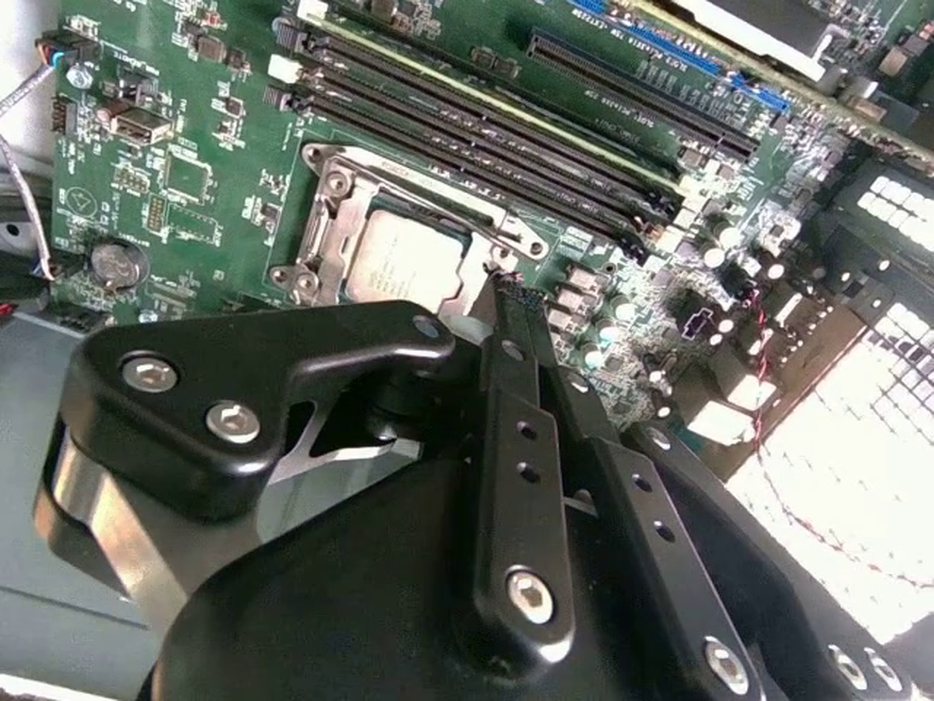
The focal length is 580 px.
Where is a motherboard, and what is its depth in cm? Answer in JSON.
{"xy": [634, 156], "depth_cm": 21.2}
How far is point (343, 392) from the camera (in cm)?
10.9
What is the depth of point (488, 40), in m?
0.197
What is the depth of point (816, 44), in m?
0.134
